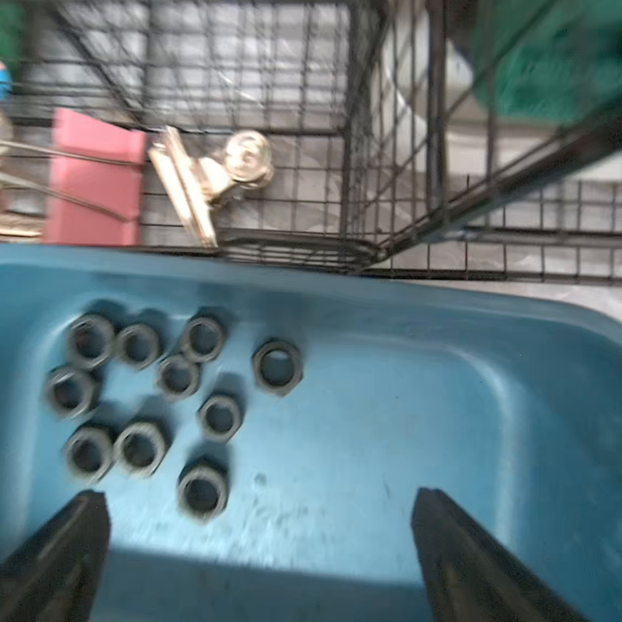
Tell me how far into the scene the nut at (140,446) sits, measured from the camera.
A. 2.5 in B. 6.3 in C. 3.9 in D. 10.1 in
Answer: B. 6.3 in
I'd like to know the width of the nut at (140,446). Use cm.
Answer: 2.1 cm
